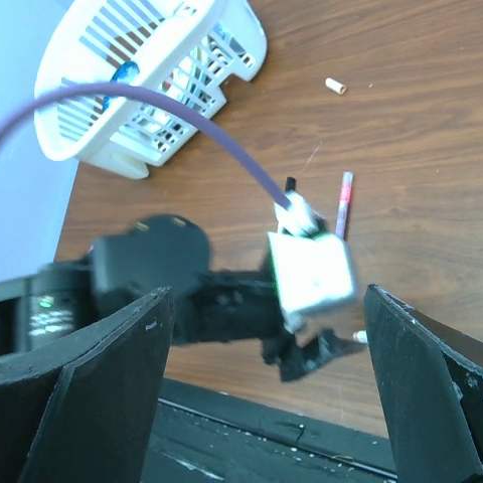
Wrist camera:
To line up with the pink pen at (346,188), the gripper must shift right.
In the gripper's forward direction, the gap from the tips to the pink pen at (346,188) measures thirty centimetres.
